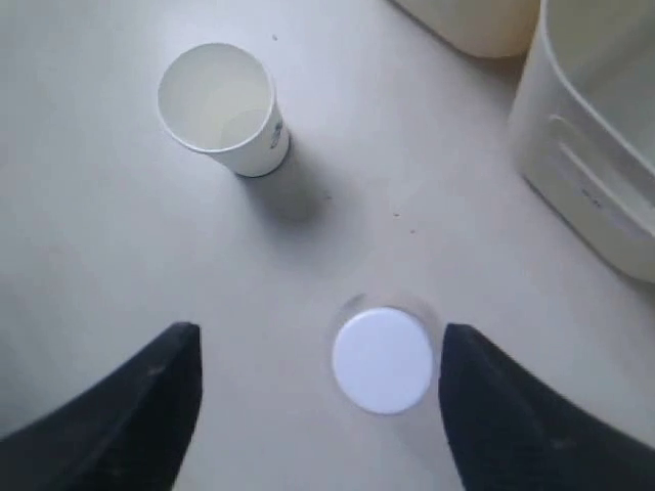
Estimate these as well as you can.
Operator: What's the camera depth reading for point 401,90?
[1] 1.9 inches
[2] 7.4 inches
[3] 14.8 inches
[4] 3.8 inches
Robot: [3]
Operator: Point 452,316 is how far from point 141,139?
[1] 16.8 inches
[2] 10.7 inches
Robot: [2]
Operator: Next: depth of point 141,139 minus depth of point 448,466.
[1] 3.3 inches
[2] 5.9 inches
Robot: [1]
Operator: What's the z-distance of point 512,213 from the camera?
[1] 13.6 inches
[2] 23.3 inches
[3] 40.0 inches
[4] 7.9 inches
Robot: [1]
